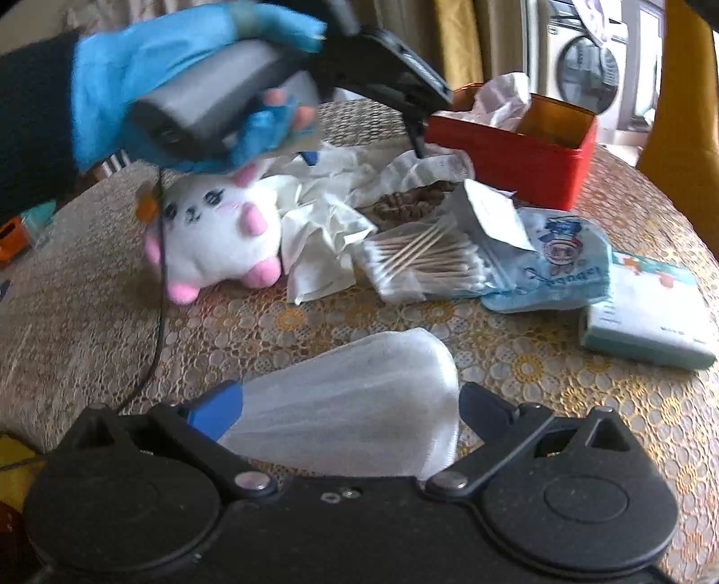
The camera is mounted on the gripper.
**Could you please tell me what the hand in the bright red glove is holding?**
The glove is blue; it holds a dark grey and black gripper-like device.

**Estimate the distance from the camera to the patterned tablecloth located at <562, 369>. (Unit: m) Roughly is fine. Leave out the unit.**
0.17

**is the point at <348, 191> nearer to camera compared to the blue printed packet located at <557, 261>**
No

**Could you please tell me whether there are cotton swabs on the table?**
Yes, in a clear packet.

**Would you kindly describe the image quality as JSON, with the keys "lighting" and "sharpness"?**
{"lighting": "indoor daylight, brighter in the background", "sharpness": "somewhat soft, with slight blur"}

